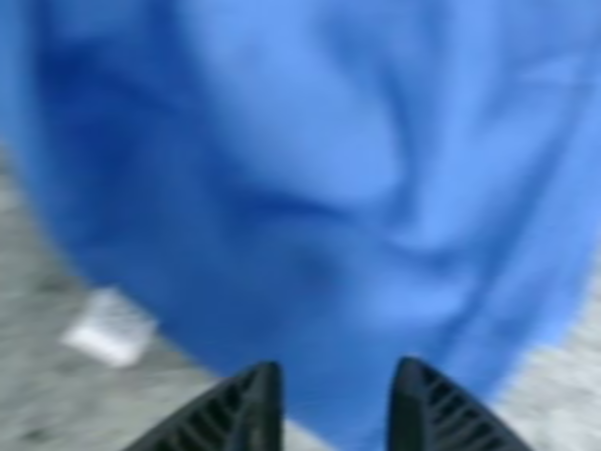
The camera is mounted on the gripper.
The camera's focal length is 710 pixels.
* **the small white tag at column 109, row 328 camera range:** 6.8 in
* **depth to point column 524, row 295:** 6.5 in
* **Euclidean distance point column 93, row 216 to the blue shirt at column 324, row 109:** 2.4 in
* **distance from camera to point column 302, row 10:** 7.1 in
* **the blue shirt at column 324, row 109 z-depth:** 6.9 in
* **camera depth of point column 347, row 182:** 6.8 in
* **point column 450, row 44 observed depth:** 7.0 in
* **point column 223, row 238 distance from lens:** 6.9 in
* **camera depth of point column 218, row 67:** 7.1 in
